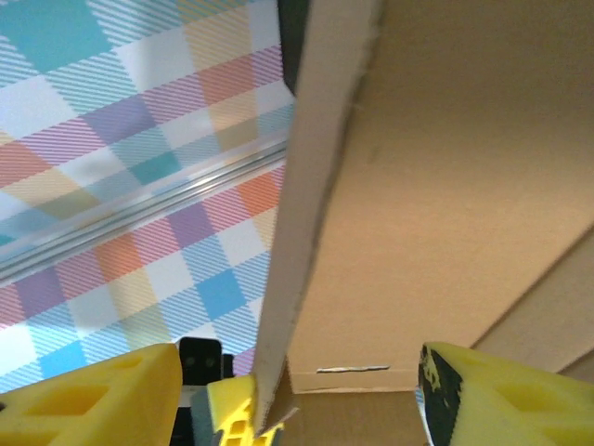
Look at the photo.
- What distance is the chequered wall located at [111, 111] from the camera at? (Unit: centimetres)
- approx. 52.8 centimetres
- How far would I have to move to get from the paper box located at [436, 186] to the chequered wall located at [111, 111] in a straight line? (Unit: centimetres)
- approx. 51.5 centimetres
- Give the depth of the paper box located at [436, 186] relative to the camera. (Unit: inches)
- approx. 6.2 inches
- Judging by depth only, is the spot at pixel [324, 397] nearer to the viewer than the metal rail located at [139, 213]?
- yes
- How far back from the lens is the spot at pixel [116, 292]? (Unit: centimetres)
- approx. 78.9 centimetres
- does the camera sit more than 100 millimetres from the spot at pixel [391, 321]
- yes
